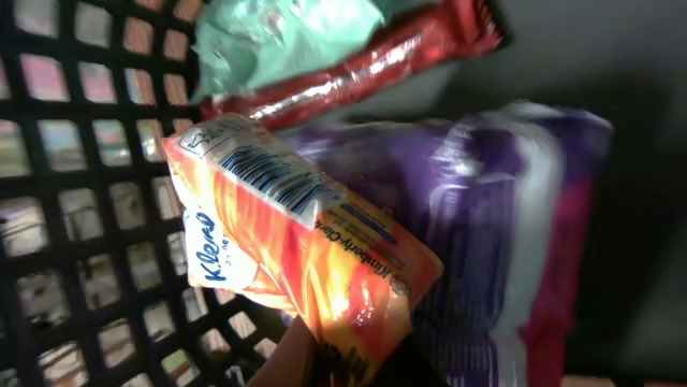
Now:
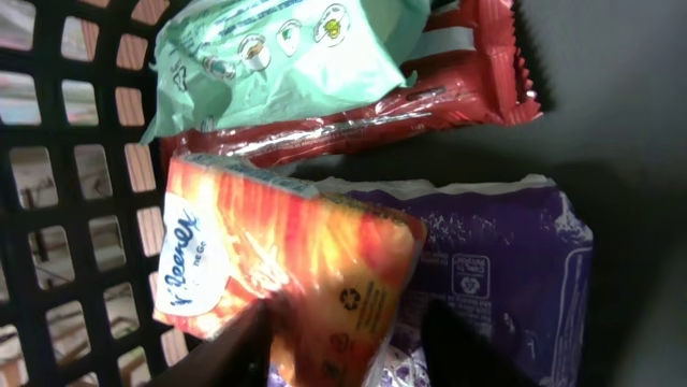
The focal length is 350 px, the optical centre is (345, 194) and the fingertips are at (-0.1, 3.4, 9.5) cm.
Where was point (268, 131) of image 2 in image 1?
[288, 90]
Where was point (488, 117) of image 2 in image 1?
[458, 50]
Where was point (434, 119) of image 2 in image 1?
[417, 60]
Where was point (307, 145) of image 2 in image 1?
[320, 99]
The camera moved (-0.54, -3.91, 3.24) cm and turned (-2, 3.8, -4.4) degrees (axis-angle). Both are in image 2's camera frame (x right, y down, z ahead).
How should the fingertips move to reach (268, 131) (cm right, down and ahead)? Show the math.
Match in image 1: (288, 90)
Lens distortion: small
With the camera's turn undone = (288, 90) rotated by (2, -3.8, 4.4) degrees = (272, 70)
Shift in y = 70 - 131 = -61 px
Pixels from centre = 70 - 194 = -124 px
Depth = (focal length * move down - pixels from centre * move ahead) / shift = (350 * (-3.91) - (-124) * 3.24) / (-61) = (-1368.5 - (-401.76)) / (-61) = -966.74 / (-61) = 15.8 cm
Right of the camera = (x - centre x) * depth / focal length = (268 - 345) * 15.8 / 350 = -3.5 cm
Down from the camera = (y - centre y) * depth / focal length = (131 - 194) * 15.8 / 350 = -2.8 cm
Offset = (right, down, depth) - fingertips = (-3.5, -2.8, 15.8) - (-0.1, 3.4, 9.5) = (-3.4, -6.2, 6.3) cm
Between the fingers? no
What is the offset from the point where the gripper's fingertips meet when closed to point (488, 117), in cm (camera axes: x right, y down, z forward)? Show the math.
Match in image 1: (458, 50)
Lens distortion: small
With the camera's turn undone = (458, 50) rotated by (2, -3.8, 4.4) degrees = (445, 47)
Shift in y = 47 - 117 = -70 px
Pixels from centre = 47 - 194 = -147 px
Depth = (focal length * move down - pixels from centre * move ahead) / shift = (350 * (-3.91) - (-147) * 3.24) / (-70) = (-1368.5 - (-476.28)) / (-70) = -892.22 / (-70) = 12.7 cm
Right of the camera = (x - centre x) * depth / focal length = (488 - 345) * 12.7 / 350 = 5.2 cm
Down from the camera = (y - centre y) * depth / focal length = (117 - 194) * 12.7 / 350 = -2.8 cm
Offset = (right, down, depth) - fingertips = (5.2, -2.8, 12.7) - (-0.1, 3.4, 9.5) = (5.3, -6.2, 3.2) cm
Between the fingers? no
